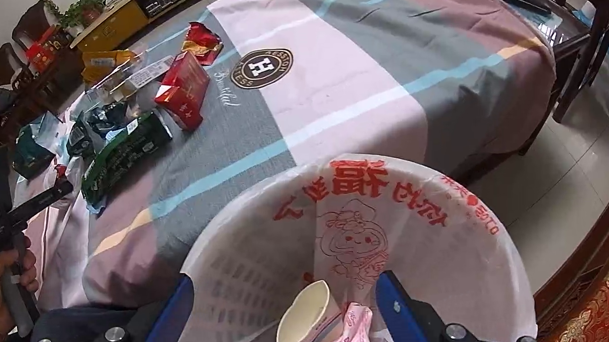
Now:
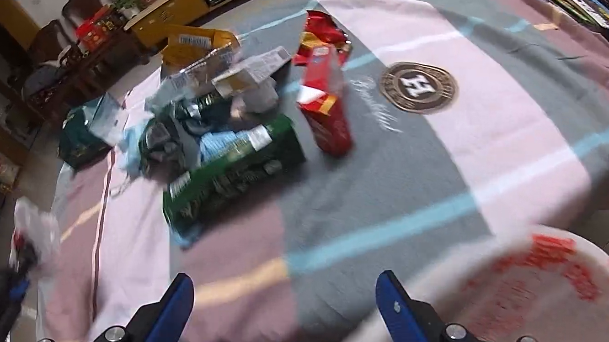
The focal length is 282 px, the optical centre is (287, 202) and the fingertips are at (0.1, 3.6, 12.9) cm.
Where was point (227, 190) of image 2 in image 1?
[119, 168]
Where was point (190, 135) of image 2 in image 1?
[98, 133]
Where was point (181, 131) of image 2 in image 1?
[91, 132]
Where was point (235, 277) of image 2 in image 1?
[122, 228]
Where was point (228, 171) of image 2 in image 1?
[116, 154]
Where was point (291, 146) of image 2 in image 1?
[158, 129]
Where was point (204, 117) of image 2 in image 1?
[108, 119]
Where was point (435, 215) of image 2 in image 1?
[251, 160]
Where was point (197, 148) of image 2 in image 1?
[103, 142]
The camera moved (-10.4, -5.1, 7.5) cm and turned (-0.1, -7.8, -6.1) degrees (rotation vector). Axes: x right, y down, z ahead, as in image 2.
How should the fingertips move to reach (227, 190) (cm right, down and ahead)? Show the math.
Match in image 1: (119, 168)
Lens distortion: too large to triangulate
Estimated depth ~ 25.0 cm
Right of the camera = (x - centre x) * depth / focal length = (227 - 287) * 25.0 / 282 = -5.3 cm
Down from the camera = (y - centre y) * depth / focal length = (190 - 202) * 25.0 / 282 = -1.1 cm
From the fingertips = (right, down, depth) - fingertips = (-5.3, -1.1, 25.0) - (0.1, 3.6, 12.9) = (-5.4, -4.7, 12.1) cm
Would the fingertips close on that exact spot? no
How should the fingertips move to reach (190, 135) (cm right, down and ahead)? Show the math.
Match in image 1: (98, 133)
Lens distortion: too large to triangulate
Estimated depth ~ 26.5 cm
Right of the camera ~ -9.7 cm
Down from the camera ~ -6.7 cm
From the fingertips = (right, down, depth) - fingertips = (-9.7, -6.7, 26.5) - (0.1, 3.6, 12.9) = (-9.8, -10.3, 13.6) cm
Would the fingertips close on that exact spot? no
